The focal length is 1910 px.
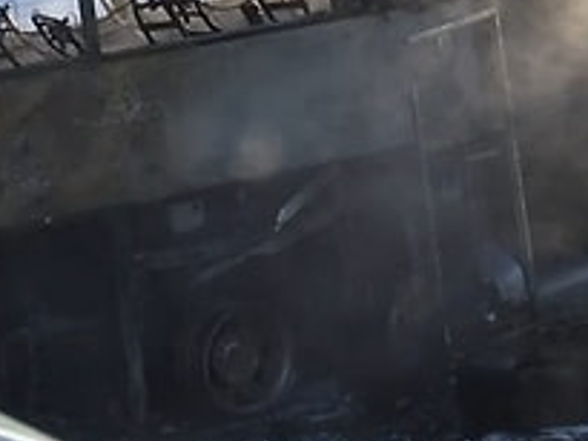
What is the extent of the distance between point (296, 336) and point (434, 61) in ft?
5.16

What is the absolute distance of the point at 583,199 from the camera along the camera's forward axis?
10.9 metres

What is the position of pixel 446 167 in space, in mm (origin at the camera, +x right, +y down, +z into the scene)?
(772, -272, 9854)

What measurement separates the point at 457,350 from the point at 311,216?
101cm

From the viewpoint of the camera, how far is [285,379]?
32.2 feet

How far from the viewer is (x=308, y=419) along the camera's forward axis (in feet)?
32.1

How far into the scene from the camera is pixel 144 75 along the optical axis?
9.17 m

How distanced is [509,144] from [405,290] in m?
0.94

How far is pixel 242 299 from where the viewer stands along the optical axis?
965cm

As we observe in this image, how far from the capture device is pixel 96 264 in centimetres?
933

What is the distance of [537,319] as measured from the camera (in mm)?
10163

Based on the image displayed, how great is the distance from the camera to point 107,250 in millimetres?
9277

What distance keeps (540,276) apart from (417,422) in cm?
145

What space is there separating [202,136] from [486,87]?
1582mm

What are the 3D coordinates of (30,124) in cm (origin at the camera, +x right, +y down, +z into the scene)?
(-124, -45, 893)

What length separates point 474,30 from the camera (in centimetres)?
987

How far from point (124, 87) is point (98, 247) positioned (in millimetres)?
802

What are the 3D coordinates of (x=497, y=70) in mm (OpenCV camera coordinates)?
(1041, -774, 9925)
